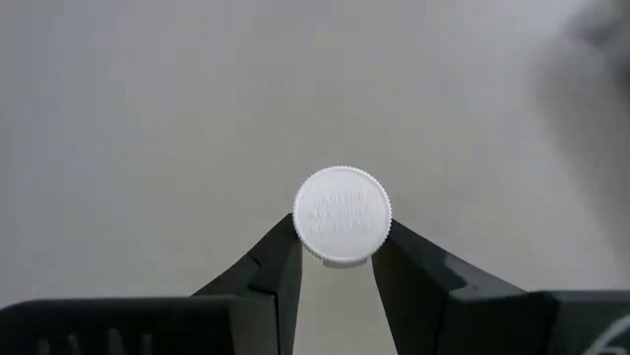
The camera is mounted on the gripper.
**For a two-finger grasp, how wide is the white cap?
a) 0.026 metres b) 0.006 metres c) 0.053 metres d) 0.013 metres**
a

**Say the depth of the white cap.
a) 0.119 metres b) 0.168 metres c) 0.084 metres**
c

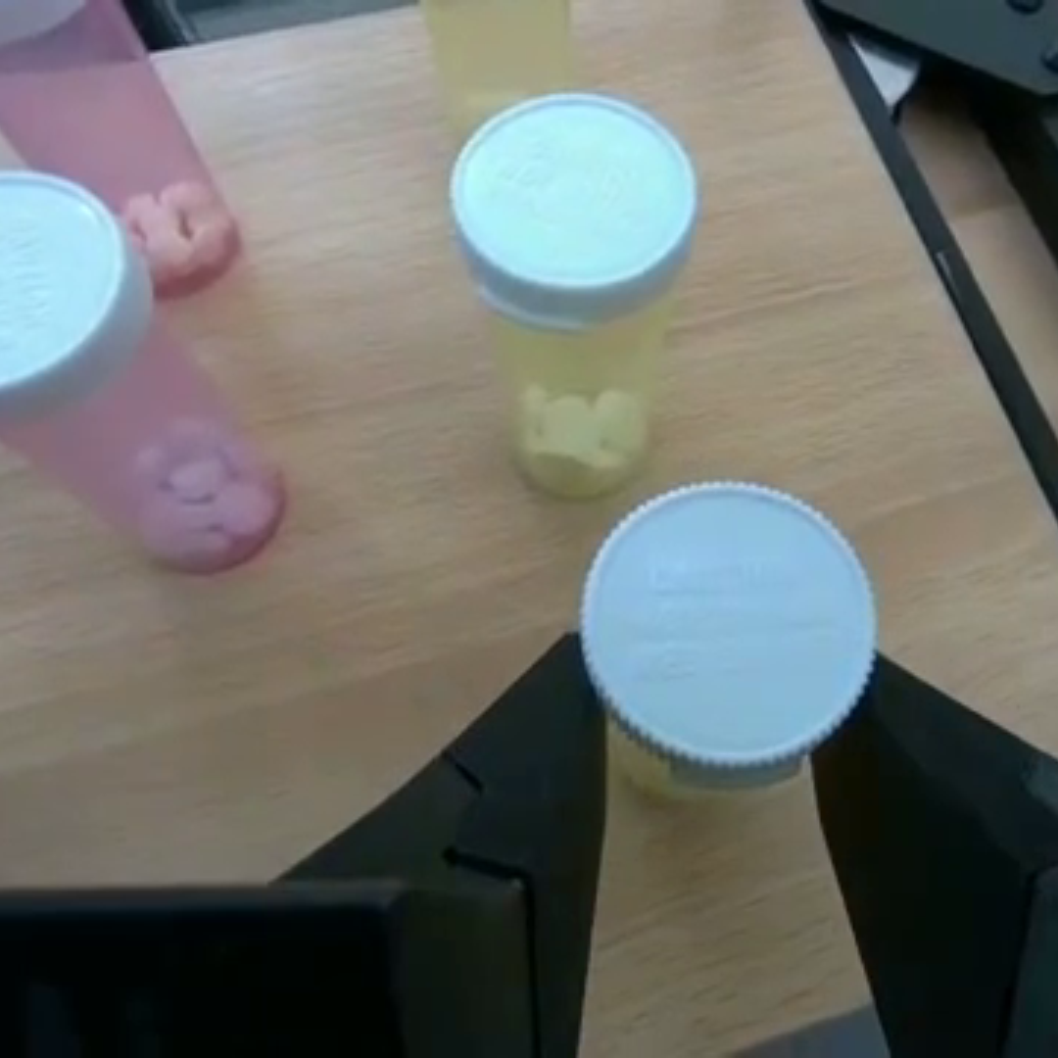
**For a two-finger grasp, how wide is the yellow bottle near (574,174)?
a) 0.010 metres b) 0.021 metres**
b

**Say the depth of the pink medicine bottle near (1,310).
a) 0.092 metres b) 0.053 metres**
a

